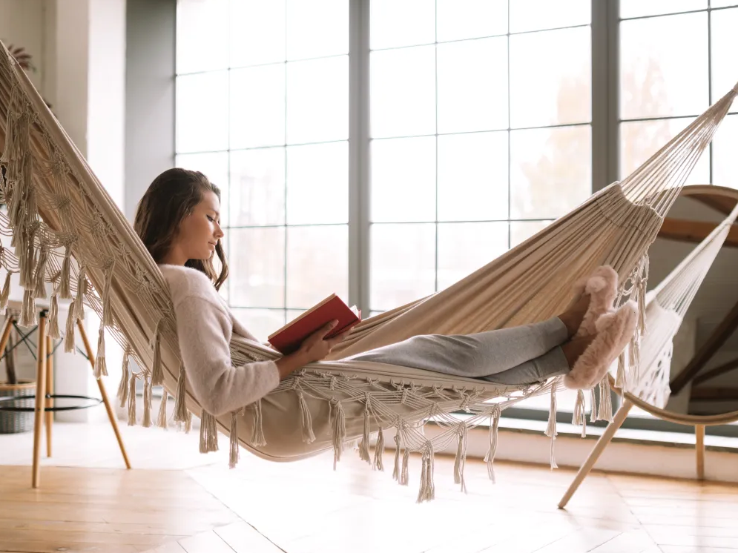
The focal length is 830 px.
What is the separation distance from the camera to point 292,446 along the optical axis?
1669mm

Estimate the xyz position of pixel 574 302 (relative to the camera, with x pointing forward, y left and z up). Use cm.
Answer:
(189, -47, -6)

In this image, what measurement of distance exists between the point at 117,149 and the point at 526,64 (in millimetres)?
1956

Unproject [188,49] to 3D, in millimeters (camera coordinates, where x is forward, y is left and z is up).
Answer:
(4195, 908, 1146)

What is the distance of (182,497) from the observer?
104 inches

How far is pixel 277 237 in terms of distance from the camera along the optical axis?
3931 mm

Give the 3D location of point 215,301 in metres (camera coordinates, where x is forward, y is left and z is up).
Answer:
(1.65, 0.30, -0.05)

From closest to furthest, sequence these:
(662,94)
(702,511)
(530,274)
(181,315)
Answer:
1. (181,315)
2. (530,274)
3. (702,511)
4. (662,94)

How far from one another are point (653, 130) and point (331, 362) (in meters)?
1.99

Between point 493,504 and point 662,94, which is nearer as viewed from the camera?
point 493,504

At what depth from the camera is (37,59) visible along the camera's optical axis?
4.24m

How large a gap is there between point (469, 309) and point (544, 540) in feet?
2.43

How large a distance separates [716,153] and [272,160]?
6.41ft

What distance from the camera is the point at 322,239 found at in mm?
3795

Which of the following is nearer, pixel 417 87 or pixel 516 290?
pixel 516 290

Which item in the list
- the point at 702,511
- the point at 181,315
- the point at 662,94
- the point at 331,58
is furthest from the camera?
the point at 331,58

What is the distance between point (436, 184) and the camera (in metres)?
3.51

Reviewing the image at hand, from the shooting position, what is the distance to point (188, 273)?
1.65 meters

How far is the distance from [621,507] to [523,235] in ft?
3.84

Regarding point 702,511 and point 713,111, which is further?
point 702,511

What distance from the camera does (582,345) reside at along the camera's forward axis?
6.02ft

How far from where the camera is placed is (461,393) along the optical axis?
1706mm

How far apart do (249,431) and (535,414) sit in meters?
1.93
